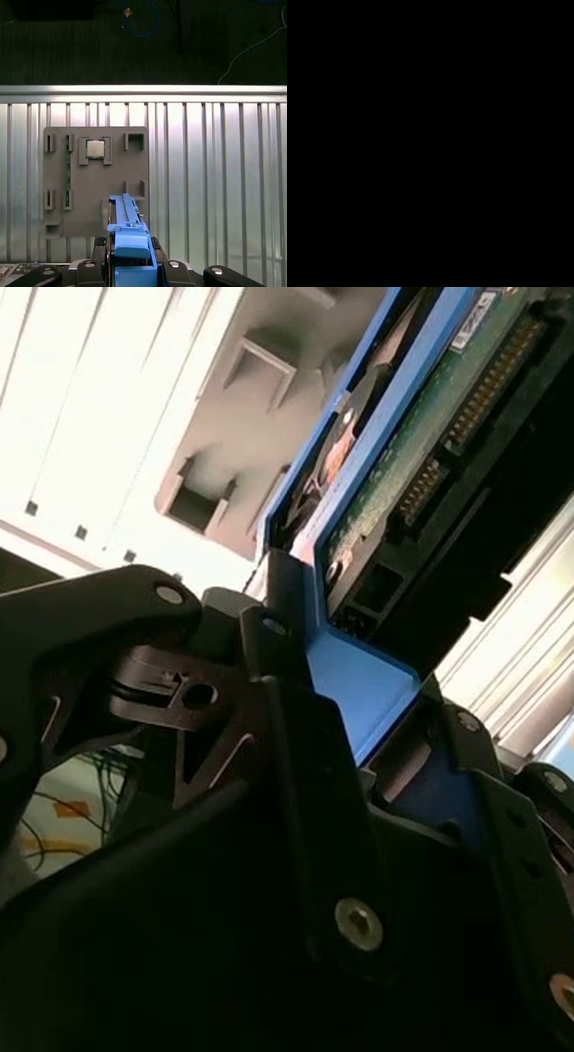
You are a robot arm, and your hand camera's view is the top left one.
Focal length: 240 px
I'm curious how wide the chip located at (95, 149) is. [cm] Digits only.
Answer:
3.5
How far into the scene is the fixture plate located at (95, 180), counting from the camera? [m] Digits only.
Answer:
0.466
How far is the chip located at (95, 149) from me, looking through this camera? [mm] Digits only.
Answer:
457
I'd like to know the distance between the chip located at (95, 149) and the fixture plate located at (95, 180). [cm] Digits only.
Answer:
6.2
